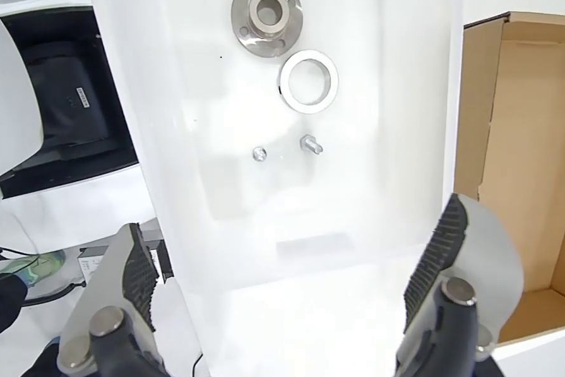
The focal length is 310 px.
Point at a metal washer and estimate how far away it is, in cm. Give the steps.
Location: (260, 38)
Edges: (231, 17), (302, 17)
Span in the image = 302 - 231 = 71 px
Physical span ≈ 5.5 cm
Distance = focal length × physical span / span in the image = 310 × 5.5 / 71 = 24.0 cm
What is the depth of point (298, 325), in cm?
34.8
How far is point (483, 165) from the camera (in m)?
0.24
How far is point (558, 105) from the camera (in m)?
0.31
